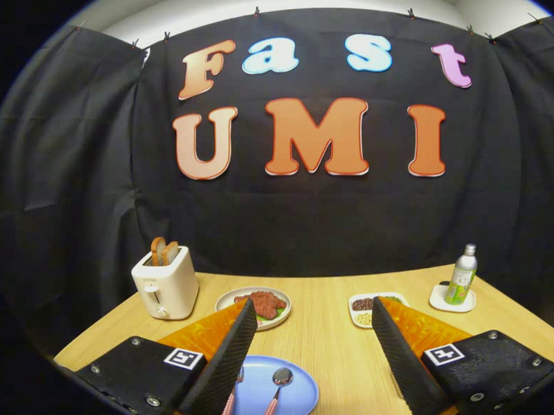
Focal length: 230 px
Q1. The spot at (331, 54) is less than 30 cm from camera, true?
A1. no

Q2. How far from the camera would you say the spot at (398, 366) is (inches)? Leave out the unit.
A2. 2.8

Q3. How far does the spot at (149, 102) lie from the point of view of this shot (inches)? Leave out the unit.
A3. 33.4

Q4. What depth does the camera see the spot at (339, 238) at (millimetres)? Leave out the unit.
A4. 800

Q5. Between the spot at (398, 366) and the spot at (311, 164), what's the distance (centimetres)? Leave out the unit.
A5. 75.1

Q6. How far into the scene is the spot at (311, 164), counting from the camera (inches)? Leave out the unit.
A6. 30.4

